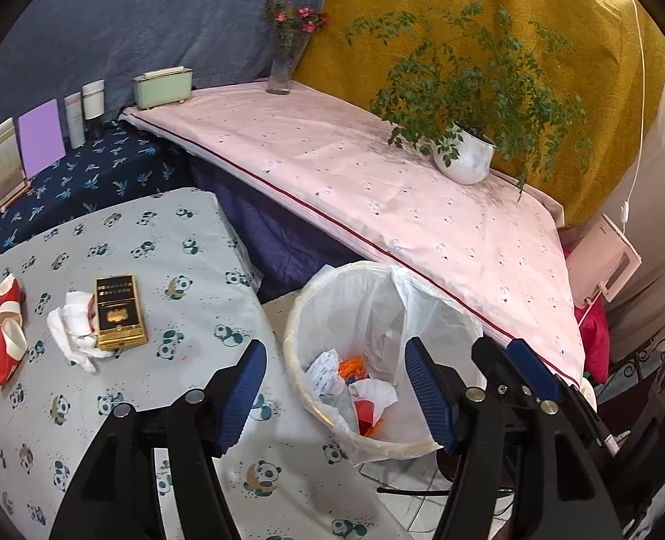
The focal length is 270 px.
Measured from the camera, the farther of point (469, 71) and point (260, 433) is point (469, 71).
The direct distance between the white bag at (368, 302) and the black-and-gold cigarette box at (120, 313) works out to 33 cm.
The range from the camera to the green box at (162, 88) is 57 cm.
The estimated depth of the white bag at (368, 302) from the camera is 40 cm.
The panda-print table at (192, 267) has a depth from the camera of 31 cm.
The actual distance between the potted plant at (465, 155) and the flower vase at (285, 60) is close to 77 cm.
